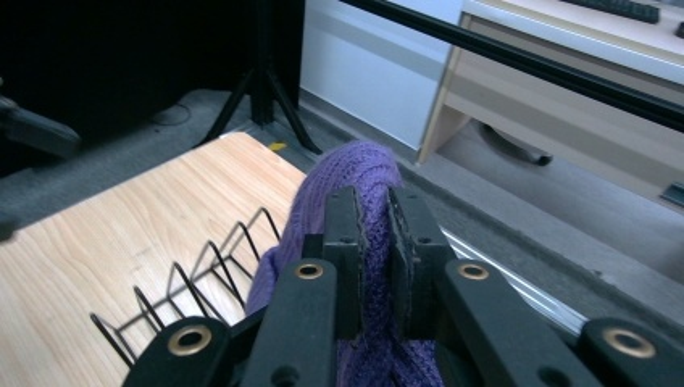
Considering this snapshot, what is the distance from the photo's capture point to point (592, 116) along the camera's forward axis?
110.3cm

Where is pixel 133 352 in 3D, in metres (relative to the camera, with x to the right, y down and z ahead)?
(-0.233, 0.178, 0.390)

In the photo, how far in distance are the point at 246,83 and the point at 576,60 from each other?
1.23m

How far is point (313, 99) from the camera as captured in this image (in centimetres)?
185.1

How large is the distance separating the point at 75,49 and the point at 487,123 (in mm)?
1509

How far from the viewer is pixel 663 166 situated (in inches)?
41.32

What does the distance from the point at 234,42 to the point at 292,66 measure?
385 millimetres

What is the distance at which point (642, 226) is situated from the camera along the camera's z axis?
146.6 centimetres

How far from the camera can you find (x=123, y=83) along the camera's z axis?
1.41 meters

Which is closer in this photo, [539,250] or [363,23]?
[539,250]

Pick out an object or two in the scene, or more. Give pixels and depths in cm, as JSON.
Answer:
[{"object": "tripod leg", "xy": [263, 79], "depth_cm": 155.1}, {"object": "purple knit", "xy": [367, 194], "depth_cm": 10.8}]

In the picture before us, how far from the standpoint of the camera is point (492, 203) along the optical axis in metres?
1.48

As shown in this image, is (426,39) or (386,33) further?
(386,33)

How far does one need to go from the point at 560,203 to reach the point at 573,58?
704 mm

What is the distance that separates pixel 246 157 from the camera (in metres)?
0.65

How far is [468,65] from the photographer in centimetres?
127.4

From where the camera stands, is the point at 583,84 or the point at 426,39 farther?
the point at 426,39

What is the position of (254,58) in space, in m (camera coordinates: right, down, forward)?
(-0.372, -0.573, 1.491)
